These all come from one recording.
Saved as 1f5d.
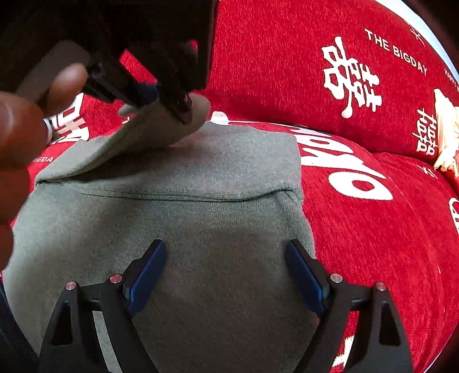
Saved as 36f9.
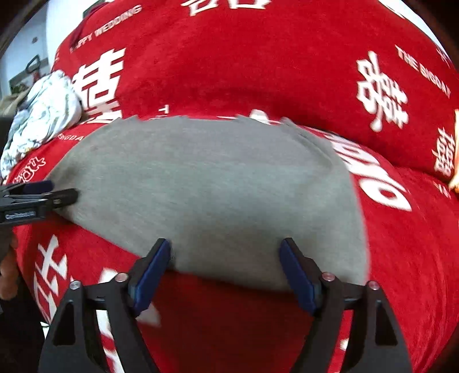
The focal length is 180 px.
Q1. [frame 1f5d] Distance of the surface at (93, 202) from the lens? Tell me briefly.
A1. The depth is 15.5 cm.

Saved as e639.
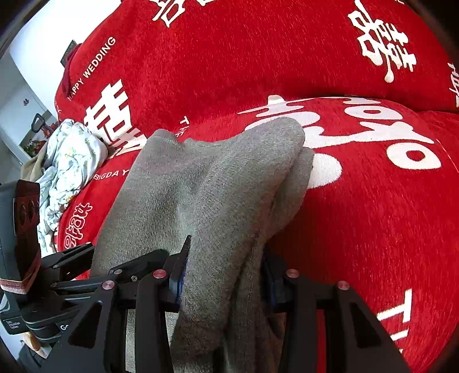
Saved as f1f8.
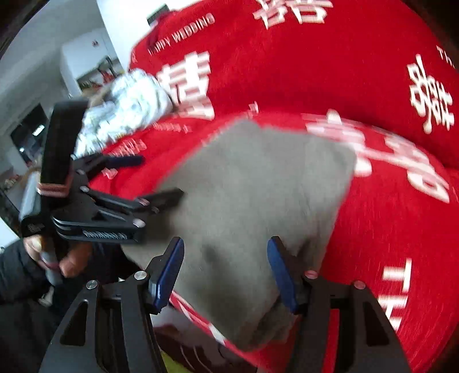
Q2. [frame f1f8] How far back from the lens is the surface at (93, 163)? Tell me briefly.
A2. I'd say 16.3 cm.

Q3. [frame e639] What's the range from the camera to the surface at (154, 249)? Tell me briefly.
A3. 13.1 cm, roughly.

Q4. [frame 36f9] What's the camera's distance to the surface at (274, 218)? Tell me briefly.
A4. Depth: 12.9 cm.

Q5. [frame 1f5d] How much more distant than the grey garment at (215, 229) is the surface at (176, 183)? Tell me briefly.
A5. The surface at (176, 183) is 2.6 cm farther back.

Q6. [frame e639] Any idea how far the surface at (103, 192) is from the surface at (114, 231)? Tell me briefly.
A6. I'd say 40.5 cm.

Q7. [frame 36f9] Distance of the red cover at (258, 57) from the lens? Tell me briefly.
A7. Somewhere near 28.3 cm.

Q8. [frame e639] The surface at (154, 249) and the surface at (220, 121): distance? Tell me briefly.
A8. Estimated: 33.9 cm.

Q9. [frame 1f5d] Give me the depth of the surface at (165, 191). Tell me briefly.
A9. The depth is 15.1 cm.

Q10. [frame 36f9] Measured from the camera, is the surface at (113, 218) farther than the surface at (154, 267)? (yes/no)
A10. Yes.

